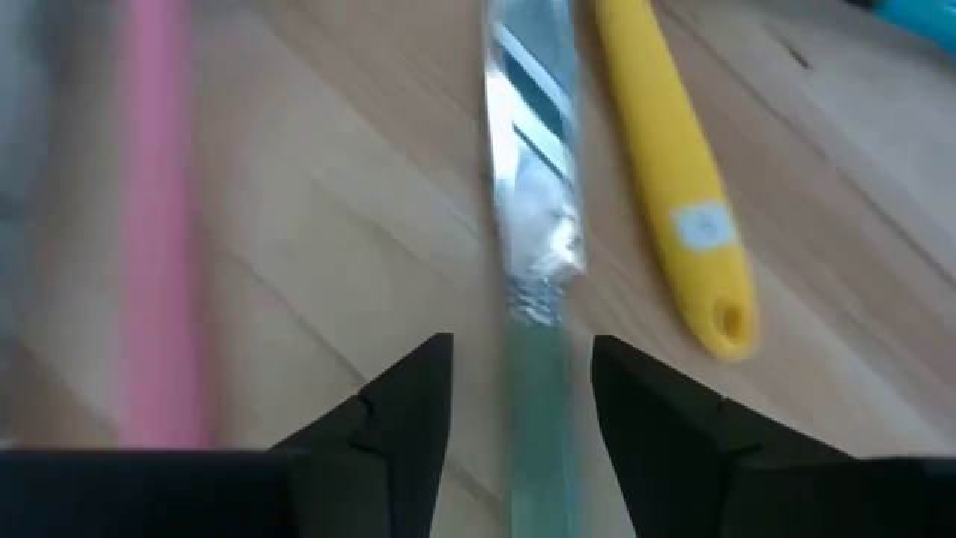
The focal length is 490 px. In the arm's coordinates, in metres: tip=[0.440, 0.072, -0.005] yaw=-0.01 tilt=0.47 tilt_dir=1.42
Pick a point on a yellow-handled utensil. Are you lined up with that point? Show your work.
Yellow-handled utensil: at (674, 178)
Spot straight below the gripper: (520, 351)
Gap right in the image ≈ 0.035 m
Gap up in the image ≈ 0.040 m
Image right, in the arm's axes = (cos(yaw), sin(yaw)) = (cos(-0.01), sin(-0.01)) = (1.000, -0.010)
Image up, in the arm's axes = (-sin(yaw), cos(yaw)) = (0.010, 1.000)
Move = gap right × image right + gap up × image up = 0.035 × (1.000, -0.010) + 0.040 × (0.010, 1.000) = (0.035, 0.040) m
Goal = tip + move = (0.440, 0.072) + (0.035, 0.040) = (0.475, 0.112) m
Length of the move = √(0.035² + 0.040²) = 0.053 m
Lined up (within 0.02 m)? 0.053 ≥ 0.02, so no
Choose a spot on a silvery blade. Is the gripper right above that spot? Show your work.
Silvery blade: at (529, 269)
Spot straight below the gripper: (520, 351)
Gap right in the image ≈ 0.002 m
Gap up in the image ≈ 0.019 m
Image right, in the arm's axes = (cos(yaw), sin(yaw)) = (cos(-0.01), sin(-0.01)) = (1.000, -0.010)
Image up, in the arm's axes = (-sin(yaw), cos(yaw)) = (0.010, 1.000)
Move = gap right × image right + gap up × image up = 0.002 × (1.000, -0.010) + 0.019 × (0.010, 1.000) = (0.002, 0.019) m
Goal = tip + move = (0.440, 0.072) + (0.002, 0.019) = (0.442, 0.091) m
Length of the move = √(0.002² + 0.019²) = 0.019 m
Lined up (within 0.02 m)? 0.019 < 0.02, so yes
